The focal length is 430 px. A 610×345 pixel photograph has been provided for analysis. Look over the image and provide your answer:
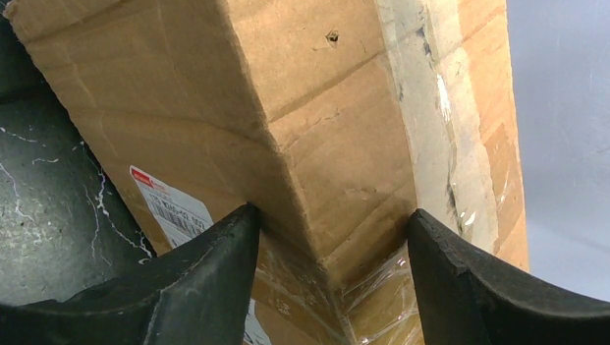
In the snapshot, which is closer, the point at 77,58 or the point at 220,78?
the point at 220,78

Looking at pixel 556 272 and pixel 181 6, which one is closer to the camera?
pixel 181 6

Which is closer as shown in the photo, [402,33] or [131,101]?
[402,33]

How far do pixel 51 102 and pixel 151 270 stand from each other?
208 millimetres

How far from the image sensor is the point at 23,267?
0.838 feet

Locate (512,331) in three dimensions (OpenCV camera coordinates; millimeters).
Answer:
(30, 23, 58)

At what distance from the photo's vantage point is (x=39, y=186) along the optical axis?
0.26 m

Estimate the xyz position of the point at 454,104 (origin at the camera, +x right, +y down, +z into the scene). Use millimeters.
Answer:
(54, -24, 149)

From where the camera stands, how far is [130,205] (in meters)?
0.26

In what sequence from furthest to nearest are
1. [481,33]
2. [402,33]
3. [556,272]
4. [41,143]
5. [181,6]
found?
1. [556,272]
2. [41,143]
3. [481,33]
4. [402,33]
5. [181,6]

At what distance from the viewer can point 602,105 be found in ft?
1.89

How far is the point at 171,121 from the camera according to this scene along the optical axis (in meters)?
0.14

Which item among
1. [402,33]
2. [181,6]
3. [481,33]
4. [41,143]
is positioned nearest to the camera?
[181,6]

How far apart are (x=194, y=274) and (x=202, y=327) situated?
13 millimetres

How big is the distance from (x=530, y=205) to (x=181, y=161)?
2.256ft

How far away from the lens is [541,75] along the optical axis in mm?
622

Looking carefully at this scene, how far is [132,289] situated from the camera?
0.08 m

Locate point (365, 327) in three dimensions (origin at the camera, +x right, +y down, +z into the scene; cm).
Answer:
(2.0, 5.0, 13.7)

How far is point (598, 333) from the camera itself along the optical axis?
4.1cm

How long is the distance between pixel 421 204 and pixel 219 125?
74 millimetres

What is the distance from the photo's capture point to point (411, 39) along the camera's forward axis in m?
0.13

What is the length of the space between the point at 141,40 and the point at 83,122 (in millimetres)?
126

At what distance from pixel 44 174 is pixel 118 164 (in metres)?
0.06
